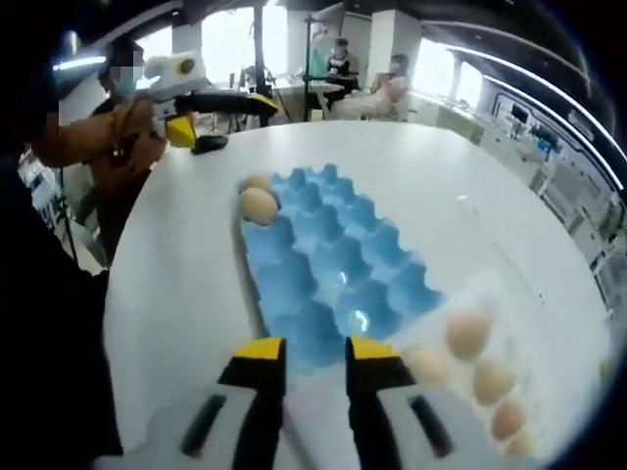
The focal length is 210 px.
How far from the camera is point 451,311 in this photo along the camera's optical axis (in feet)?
0.447

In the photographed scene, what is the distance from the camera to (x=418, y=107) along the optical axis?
95.86 inches

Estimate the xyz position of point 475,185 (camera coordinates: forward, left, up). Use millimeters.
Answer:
(358, -369, 130)

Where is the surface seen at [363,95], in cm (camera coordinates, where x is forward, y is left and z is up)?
(173.8, -50.4, 155.4)

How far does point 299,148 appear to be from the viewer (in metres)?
0.404

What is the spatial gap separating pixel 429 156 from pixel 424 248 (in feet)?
1.118

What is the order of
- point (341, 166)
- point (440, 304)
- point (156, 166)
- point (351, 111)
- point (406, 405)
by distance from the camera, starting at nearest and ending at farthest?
point (406, 405)
point (440, 304)
point (341, 166)
point (156, 166)
point (351, 111)

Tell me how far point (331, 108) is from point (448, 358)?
7.381ft

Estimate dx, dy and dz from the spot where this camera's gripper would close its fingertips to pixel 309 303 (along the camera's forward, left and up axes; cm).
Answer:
(1.9, 1.7, 1.0)

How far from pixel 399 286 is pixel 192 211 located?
11.16 inches

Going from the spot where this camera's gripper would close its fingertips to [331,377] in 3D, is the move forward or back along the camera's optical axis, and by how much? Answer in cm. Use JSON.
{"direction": "back", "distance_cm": 1.9}

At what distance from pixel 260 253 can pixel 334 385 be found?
12.3 centimetres

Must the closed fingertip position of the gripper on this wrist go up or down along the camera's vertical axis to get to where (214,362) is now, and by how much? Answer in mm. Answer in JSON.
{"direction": "down", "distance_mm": 46}

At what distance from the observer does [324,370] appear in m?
0.112

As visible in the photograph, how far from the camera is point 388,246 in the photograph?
19.5 cm

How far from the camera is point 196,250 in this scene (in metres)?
0.213

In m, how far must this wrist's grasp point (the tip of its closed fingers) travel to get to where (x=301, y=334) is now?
0.027

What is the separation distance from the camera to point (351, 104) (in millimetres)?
1689

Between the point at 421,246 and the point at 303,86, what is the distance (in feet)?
6.385

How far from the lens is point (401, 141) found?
0.483 m

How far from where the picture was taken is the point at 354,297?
15.6cm

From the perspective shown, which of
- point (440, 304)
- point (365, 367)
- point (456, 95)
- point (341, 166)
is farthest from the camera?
point (456, 95)

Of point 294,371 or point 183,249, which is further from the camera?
point 183,249

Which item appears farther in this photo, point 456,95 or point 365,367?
point 456,95

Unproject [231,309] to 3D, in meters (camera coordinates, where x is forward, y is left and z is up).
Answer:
(0.169, 0.077, -0.062)

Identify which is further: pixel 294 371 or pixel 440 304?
pixel 440 304

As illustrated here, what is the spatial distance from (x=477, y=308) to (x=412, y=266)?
0.255 feet
